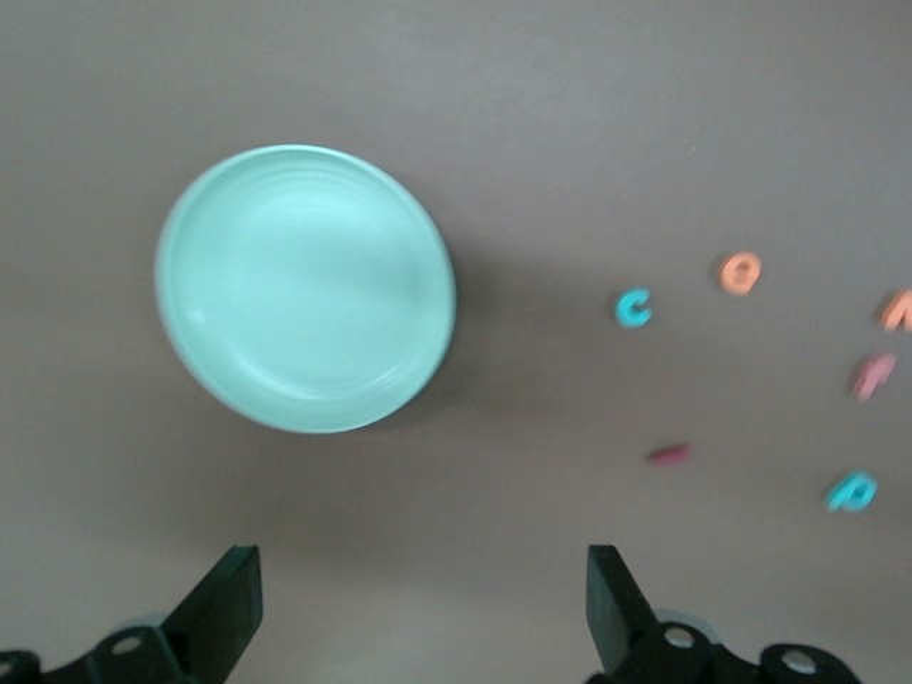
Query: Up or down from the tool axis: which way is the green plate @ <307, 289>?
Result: up
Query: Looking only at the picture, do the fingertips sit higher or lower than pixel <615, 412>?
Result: lower
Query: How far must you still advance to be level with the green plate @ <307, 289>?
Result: 23.2 cm
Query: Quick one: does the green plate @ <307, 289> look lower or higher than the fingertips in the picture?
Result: higher
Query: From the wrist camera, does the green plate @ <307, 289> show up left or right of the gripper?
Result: left
